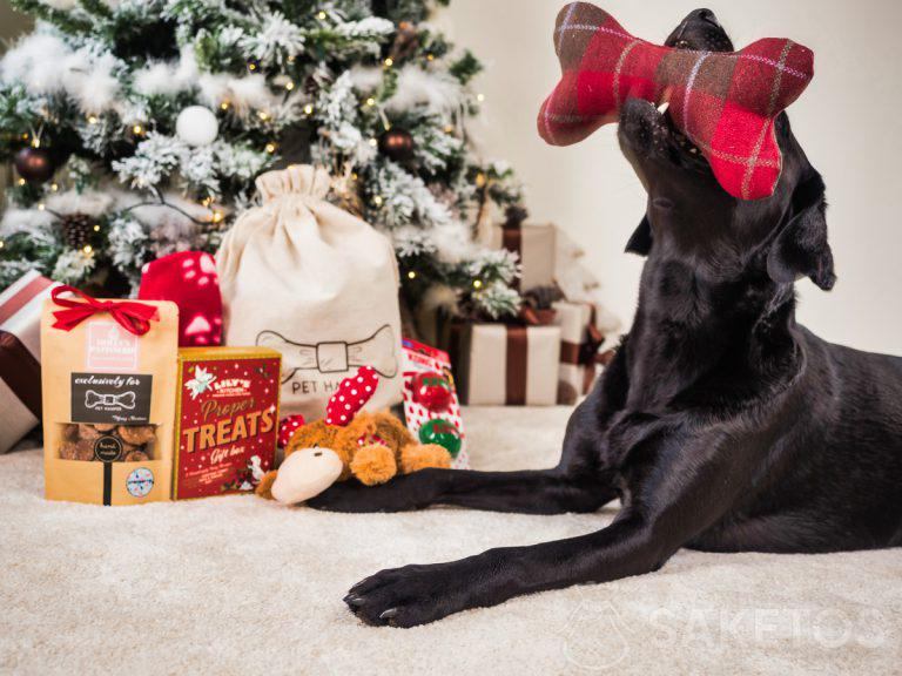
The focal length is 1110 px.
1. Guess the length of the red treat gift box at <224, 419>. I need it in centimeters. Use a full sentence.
Physically, the red treat gift box at <224, 419> is about 18.5 centimeters in length.
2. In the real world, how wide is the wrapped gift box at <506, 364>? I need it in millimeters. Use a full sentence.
The physical width of the wrapped gift box at <506, 364> comes out to 204 millimeters.
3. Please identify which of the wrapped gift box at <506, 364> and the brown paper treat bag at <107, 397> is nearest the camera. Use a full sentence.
Looking at the wrapped gift box at <506, 364> and the brown paper treat bag at <107, 397>, the camera sits closer to the brown paper treat bag.
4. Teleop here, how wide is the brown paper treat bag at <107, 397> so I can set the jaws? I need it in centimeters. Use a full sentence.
For the brown paper treat bag at <107, 397>, the width is 15.1 centimeters.
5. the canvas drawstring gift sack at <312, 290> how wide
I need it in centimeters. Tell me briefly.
The canvas drawstring gift sack at <312, 290> measures 25.7 centimeters across.
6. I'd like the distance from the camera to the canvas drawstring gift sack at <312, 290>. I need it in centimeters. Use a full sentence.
Along the camera's viewing axis, the canvas drawstring gift sack at <312, 290> is 154.7 centimeters out.
